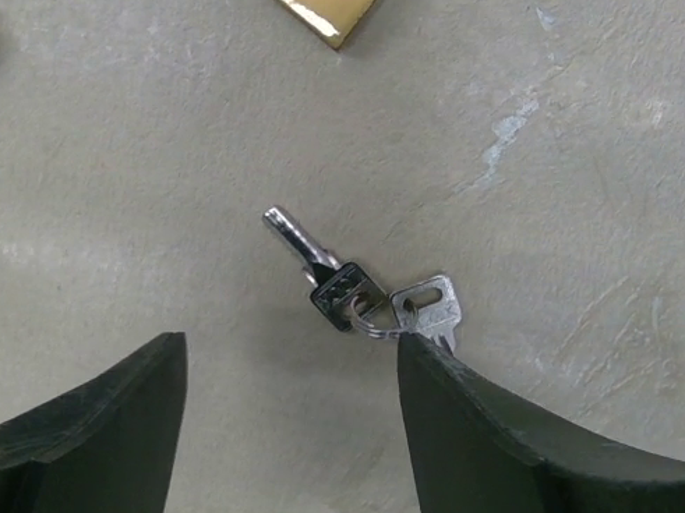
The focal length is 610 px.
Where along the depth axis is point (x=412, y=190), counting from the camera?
Approx. 16.5 cm.
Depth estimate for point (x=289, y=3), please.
Approx. 14.1 cm.
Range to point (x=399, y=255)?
Approx. 16.9 cm.
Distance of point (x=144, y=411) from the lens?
Approx. 10.9 cm.
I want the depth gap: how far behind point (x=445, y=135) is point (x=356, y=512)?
Approx. 3.0 cm.
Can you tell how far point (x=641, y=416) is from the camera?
Approx. 17.7 cm.
